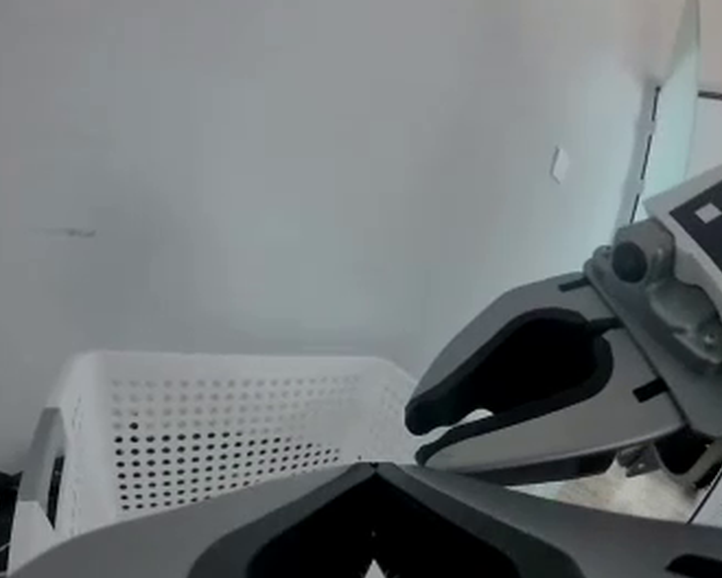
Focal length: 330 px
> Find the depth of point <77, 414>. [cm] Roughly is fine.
Its depth is about 21 centimetres.
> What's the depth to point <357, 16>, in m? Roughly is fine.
0.42 metres, roughly.
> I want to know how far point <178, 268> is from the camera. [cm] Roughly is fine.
Estimated at 40 centimetres.
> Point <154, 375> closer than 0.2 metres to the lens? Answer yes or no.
No
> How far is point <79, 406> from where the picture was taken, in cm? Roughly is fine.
I'd say 22 centimetres.
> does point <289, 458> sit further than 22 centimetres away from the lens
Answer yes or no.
Yes
